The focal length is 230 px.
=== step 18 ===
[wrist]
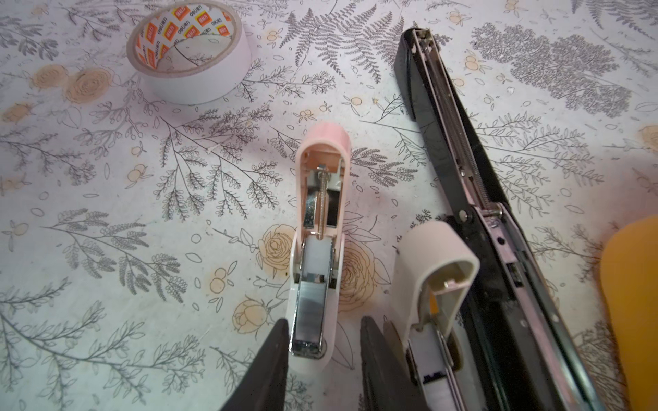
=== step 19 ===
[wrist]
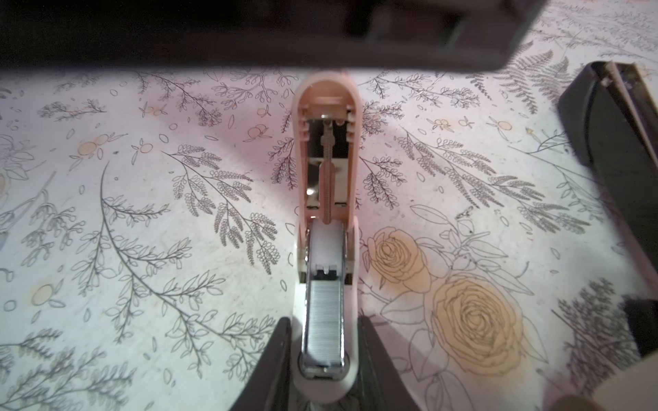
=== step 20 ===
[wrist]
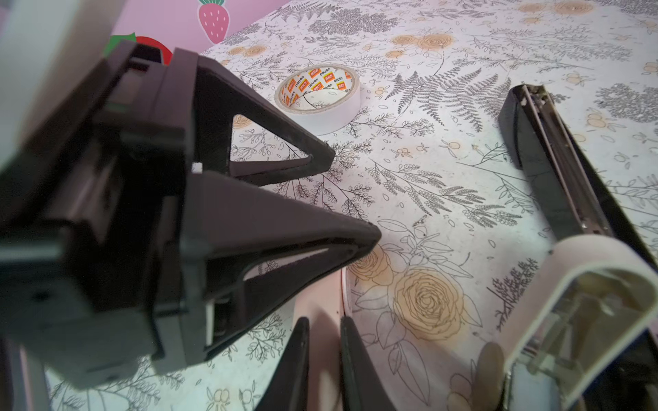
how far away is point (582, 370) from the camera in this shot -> about 8.0 cm
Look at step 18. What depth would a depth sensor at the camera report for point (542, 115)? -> about 18.0 cm
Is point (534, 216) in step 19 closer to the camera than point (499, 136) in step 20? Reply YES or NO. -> YES
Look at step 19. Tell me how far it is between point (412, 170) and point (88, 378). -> about 18.1 cm
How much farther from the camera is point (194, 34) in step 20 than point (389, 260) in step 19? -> 35.0 cm
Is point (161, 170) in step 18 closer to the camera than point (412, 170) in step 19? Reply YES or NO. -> NO
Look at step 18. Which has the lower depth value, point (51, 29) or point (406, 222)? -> point (406, 222)
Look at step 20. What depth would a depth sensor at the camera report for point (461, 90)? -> about 23.8 cm
